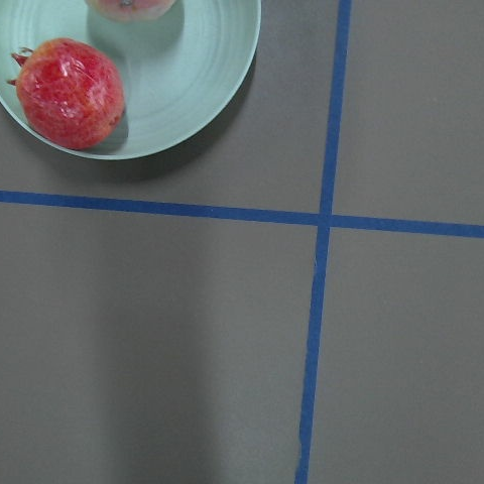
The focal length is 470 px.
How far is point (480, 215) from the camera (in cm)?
37.5
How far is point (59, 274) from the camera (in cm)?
40.3
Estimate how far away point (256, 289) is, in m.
0.390
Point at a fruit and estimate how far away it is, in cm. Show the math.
Location: (68, 85)
Edge pixels: (24, 113), (116, 69)
Apparent span = √((116 - 24)² + (113 - 69)²) = 102 px
Real span ≈ 7.6 cm
Distance = focal length · real span / apparent span = 470 · 7.6 / 102 = 35.0 cm
